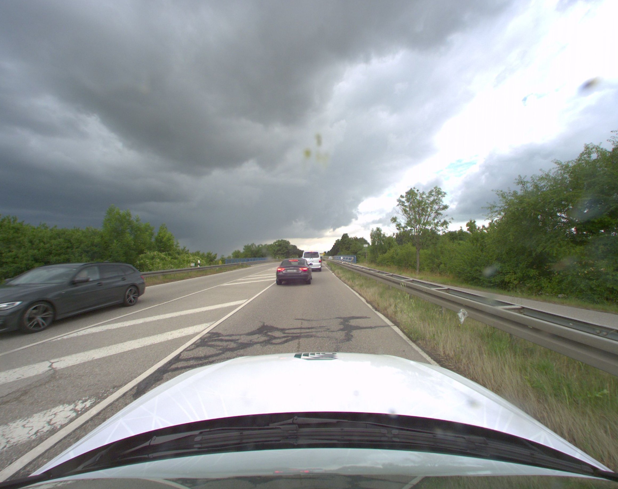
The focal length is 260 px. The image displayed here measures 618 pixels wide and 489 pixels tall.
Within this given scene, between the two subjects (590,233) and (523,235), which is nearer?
(590,233)

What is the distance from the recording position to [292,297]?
9.23 meters

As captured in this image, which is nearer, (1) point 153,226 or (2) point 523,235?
(2) point 523,235

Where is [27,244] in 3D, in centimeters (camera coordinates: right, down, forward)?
(-1547, 3, 1440)

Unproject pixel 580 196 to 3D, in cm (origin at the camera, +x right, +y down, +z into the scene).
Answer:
(784, -137, 745)

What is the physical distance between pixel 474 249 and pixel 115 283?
14181 mm

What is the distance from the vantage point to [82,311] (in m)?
6.66

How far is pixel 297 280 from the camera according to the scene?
42.7ft

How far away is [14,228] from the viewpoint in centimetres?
1513

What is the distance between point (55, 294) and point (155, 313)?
224 centimetres

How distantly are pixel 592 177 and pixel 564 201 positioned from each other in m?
1.03

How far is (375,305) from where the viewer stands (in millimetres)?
7466

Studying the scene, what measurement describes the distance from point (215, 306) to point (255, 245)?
197 ft

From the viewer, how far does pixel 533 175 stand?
8.73 meters

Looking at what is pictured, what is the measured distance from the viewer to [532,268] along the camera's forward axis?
1020cm

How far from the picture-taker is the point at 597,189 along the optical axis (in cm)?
680

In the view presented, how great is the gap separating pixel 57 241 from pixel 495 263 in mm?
22563

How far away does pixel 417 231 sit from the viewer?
1815cm

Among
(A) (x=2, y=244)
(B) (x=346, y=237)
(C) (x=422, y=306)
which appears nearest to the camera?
(C) (x=422, y=306)

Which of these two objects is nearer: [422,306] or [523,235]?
[422,306]

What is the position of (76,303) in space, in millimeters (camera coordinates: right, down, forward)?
(-5860, 1486, 6536)

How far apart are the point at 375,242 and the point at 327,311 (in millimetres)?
27239

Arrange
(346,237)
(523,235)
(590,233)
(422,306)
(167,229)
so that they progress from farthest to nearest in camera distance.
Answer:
(346,237) → (167,229) → (523,235) → (590,233) → (422,306)
